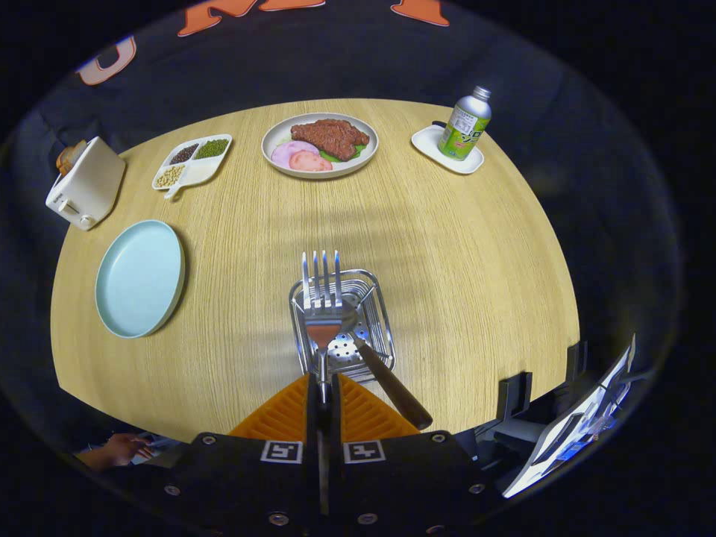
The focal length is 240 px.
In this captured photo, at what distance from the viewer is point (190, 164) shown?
34.9 cm

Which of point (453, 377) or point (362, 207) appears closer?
point (453, 377)

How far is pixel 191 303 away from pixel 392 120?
1.832ft

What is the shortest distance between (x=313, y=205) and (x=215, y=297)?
8.04 inches

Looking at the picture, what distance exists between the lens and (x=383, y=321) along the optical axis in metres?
0.298

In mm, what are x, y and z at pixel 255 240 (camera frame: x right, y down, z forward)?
(-141, -46, 317)

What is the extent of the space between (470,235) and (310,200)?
0.251 meters

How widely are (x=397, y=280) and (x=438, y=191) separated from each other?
0.193 meters

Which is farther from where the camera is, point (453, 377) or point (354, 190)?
point (354, 190)

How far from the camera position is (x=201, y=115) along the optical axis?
1.564ft

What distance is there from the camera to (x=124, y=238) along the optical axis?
0.882 feet

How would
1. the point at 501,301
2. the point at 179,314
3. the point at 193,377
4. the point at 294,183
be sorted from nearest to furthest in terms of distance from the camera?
the point at 193,377 < the point at 179,314 < the point at 501,301 < the point at 294,183

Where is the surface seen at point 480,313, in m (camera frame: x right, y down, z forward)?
(0.177, 0.071, 0.314)

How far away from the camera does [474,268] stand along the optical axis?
0.335 meters

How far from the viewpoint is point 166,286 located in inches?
10.75

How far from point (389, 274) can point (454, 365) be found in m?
0.167

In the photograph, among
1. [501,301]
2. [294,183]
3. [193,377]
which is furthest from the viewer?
[294,183]

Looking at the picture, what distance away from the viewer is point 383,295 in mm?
309

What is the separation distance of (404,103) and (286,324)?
646mm

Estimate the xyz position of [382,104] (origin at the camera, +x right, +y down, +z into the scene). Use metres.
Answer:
(0.079, -0.469, 0.476)

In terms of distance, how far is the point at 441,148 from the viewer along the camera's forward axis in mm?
398

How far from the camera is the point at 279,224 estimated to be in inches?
12.91
